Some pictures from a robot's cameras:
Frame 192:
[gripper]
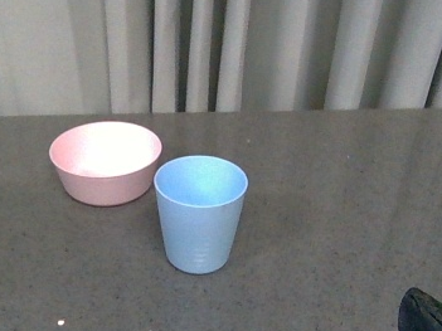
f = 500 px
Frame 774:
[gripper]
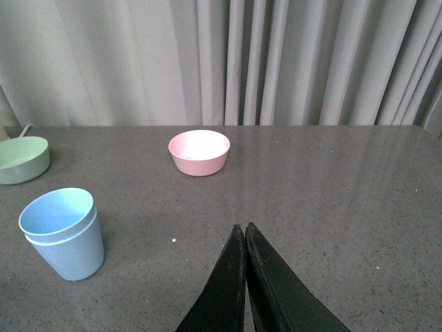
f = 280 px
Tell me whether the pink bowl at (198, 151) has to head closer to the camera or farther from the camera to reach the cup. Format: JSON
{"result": "closer"}

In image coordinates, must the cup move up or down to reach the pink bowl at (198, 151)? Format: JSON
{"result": "up"}

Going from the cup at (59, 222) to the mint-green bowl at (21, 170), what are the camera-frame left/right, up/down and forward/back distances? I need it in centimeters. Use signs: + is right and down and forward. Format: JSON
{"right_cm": -15.9, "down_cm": -6.5, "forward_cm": 15.0}

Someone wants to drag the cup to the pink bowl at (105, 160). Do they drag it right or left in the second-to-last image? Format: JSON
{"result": "left"}

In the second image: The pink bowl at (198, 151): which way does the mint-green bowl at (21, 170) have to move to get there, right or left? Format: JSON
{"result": "right"}

